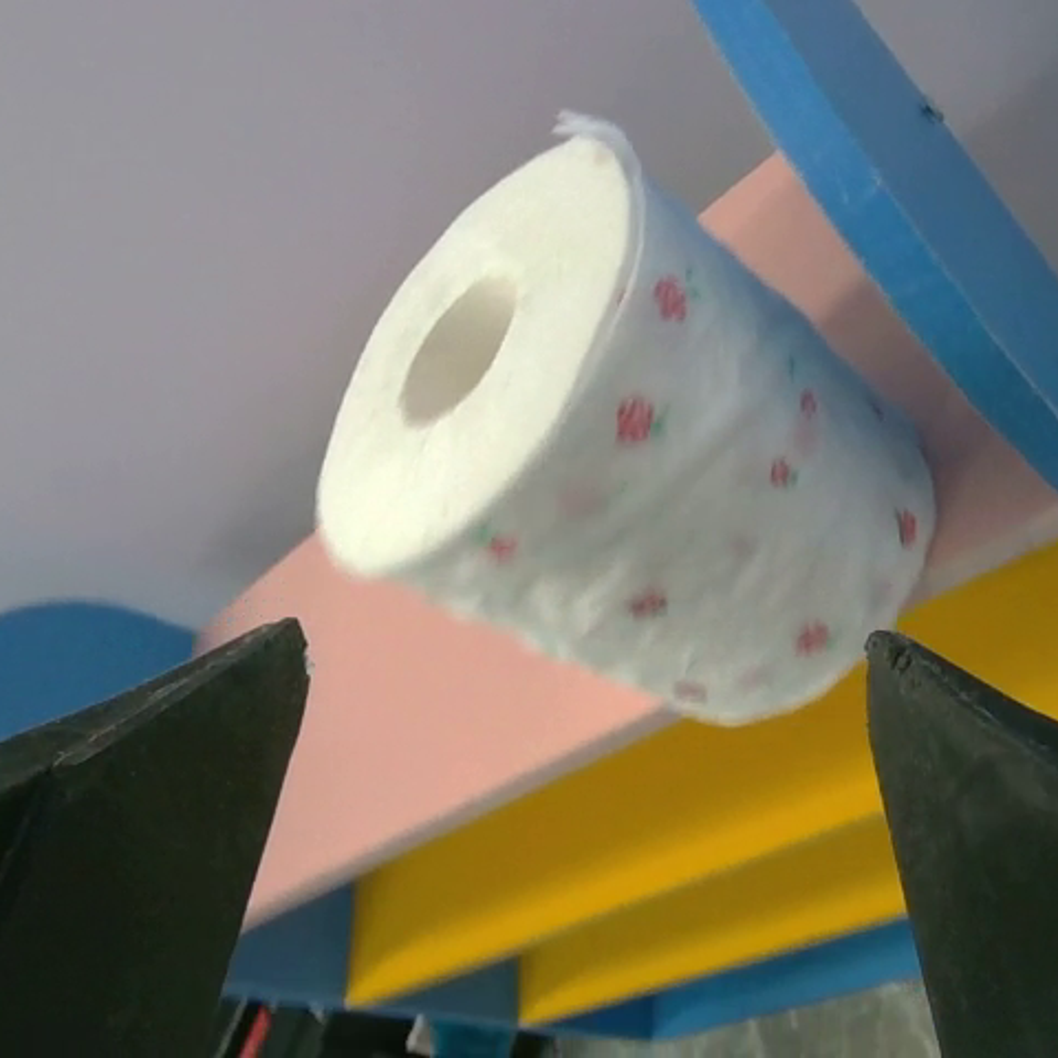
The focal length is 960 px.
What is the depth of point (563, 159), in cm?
21.6
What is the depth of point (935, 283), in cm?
17.8
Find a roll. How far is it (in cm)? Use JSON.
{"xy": [627, 472], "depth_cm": 18.8}
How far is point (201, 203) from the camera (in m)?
0.450
